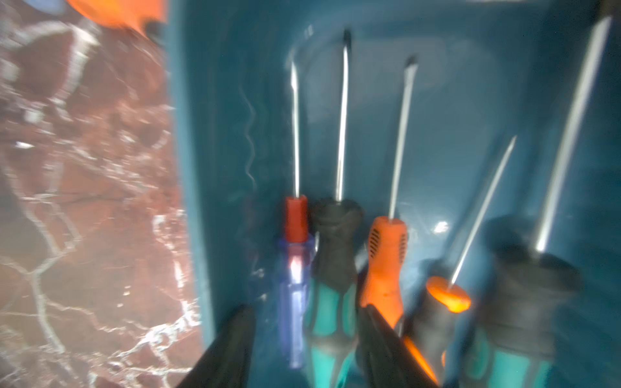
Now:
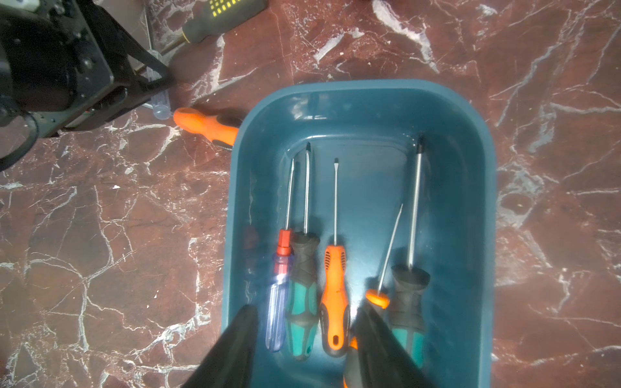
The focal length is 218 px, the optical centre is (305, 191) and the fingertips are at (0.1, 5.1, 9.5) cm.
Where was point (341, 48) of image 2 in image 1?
out of view
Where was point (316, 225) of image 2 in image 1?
[359, 186]
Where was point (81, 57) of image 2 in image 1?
out of view
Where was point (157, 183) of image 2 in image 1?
[83, 133]
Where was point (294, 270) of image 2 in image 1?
[318, 264]
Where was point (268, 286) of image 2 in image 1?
[278, 285]
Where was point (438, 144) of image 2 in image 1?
out of view
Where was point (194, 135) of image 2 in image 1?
[117, 36]
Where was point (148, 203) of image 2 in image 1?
[79, 168]
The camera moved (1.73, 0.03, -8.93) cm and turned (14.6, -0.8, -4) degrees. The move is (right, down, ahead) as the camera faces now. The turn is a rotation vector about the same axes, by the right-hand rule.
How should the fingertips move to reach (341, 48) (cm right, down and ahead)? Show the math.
In image 1: out of view, so can't triangulate
Depth by eye ≈ 20.9 cm
Right of the camera ≈ 3.5 cm
Down from the camera ≈ -12.8 cm
From the fingertips = (right, down, depth) - fingertips = (3.5, -12.8, 20.9) - (0.1, 5.1, 9.5) = (3.4, -17.9, 11.4) cm
Is that point where the fingertips would close? no
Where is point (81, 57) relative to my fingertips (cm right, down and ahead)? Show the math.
In image 1: out of view, so can't triangulate
Depth by eye ≈ 14.5 cm
Right of the camera ≈ -14.9 cm
Down from the camera ≈ -8.4 cm
From the fingertips = (right, down, depth) - fingertips = (-14.9, -8.4, 14.5) - (0.1, 5.1, 9.5) = (-15.0, -13.5, 5.0) cm
Is that point where the fingertips would close? no
